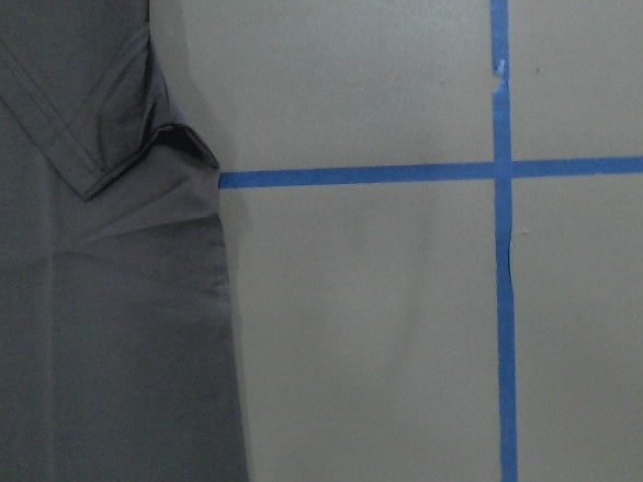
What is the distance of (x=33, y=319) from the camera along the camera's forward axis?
0.307 meters

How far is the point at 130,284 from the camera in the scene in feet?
0.996

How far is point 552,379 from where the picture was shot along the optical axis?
298 millimetres

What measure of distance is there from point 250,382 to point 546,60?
25.6 centimetres

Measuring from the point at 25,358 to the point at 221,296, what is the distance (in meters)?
0.127

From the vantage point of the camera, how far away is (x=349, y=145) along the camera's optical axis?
0.977 ft

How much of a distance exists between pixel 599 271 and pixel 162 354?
0.855 feet

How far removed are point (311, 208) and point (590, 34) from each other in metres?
0.189

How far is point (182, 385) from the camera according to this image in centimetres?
30.5

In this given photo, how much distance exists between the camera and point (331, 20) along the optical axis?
296 millimetres

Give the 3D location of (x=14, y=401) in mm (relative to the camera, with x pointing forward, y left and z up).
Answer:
(310, 188, -99)

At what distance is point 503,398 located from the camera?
0.982ft

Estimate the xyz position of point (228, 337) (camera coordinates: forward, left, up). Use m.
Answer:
(0.305, 0.056, -0.058)

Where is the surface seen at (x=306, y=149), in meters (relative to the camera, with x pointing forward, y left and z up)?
(0.299, 0.009, 0.054)

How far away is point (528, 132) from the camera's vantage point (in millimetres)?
293

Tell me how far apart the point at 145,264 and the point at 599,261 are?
0.266 m

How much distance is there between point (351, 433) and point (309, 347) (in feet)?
0.186

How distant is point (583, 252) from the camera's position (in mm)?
294
